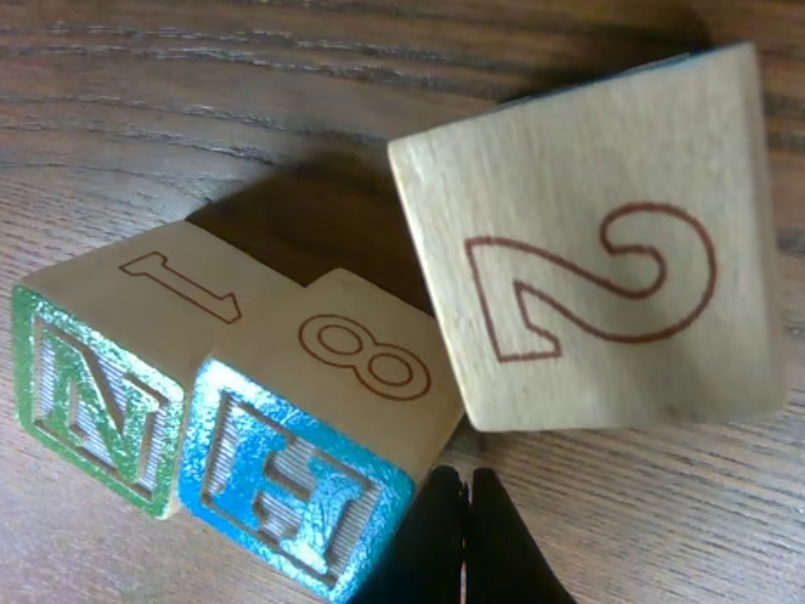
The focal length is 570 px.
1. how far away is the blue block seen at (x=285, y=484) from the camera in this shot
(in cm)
Roughly 7.1 cm.
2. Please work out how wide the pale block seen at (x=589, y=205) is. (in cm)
My estimate is 3.3 cm.
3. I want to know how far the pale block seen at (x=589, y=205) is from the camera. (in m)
It's roughly 0.053 m from the lens.
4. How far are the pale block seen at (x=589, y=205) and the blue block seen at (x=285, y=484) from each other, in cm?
Estimated: 5.0 cm.
